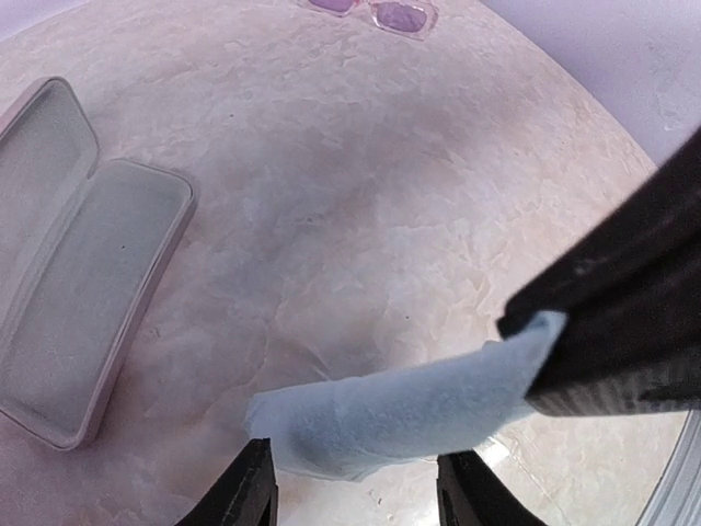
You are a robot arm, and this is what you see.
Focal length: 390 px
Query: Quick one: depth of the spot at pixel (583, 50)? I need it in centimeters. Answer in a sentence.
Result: Measured from the camera, the spot at pixel (583, 50) is 45.0 centimetres away.
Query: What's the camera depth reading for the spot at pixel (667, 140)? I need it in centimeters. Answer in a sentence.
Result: The spot at pixel (667, 140) lies at roughly 41.2 centimetres from the camera.
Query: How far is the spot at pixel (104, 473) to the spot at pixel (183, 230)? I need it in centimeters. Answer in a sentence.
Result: A straight line from the spot at pixel (104, 473) to the spot at pixel (183, 230) would be 14.0 centimetres long.
